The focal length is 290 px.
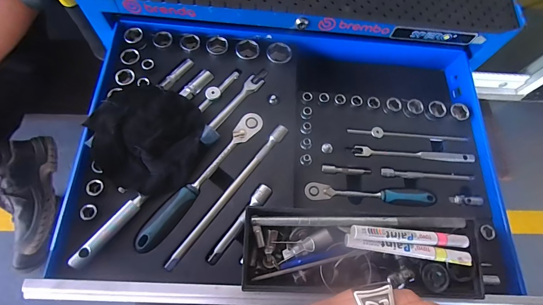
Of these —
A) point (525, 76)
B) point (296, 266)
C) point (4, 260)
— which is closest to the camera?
point (296, 266)

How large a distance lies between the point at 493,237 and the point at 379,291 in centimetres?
38.3

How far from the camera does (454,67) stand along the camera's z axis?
1.703ft

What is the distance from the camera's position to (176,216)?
1.263ft

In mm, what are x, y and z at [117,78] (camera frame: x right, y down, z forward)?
(-228, -109, 435)

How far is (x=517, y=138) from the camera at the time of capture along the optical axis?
168.3cm

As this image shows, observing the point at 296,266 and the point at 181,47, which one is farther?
the point at 181,47

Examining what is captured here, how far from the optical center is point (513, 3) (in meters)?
0.458

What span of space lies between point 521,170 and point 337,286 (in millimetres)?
2069

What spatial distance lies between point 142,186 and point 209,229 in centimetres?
10.5

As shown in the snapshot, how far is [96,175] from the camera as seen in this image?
1.260ft

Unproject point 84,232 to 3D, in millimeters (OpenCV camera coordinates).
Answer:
(-233, 100, 366)

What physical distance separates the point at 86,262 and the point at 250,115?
285 mm

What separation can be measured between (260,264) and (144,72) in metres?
0.327

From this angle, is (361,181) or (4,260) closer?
(361,181)

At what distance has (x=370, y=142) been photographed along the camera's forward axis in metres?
0.449

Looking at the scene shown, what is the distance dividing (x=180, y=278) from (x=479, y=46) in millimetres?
577

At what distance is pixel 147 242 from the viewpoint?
371 millimetres

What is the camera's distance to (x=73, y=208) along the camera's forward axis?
1.204 feet

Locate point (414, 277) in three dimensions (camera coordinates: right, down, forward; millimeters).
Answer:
(171, 149, 350)

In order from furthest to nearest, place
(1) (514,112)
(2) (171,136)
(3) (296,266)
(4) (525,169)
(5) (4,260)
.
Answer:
(4) (525,169)
(1) (514,112)
(5) (4,260)
(2) (171,136)
(3) (296,266)

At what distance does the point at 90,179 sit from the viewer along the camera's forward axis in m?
0.380

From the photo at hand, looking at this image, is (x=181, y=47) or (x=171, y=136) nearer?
(x=171, y=136)
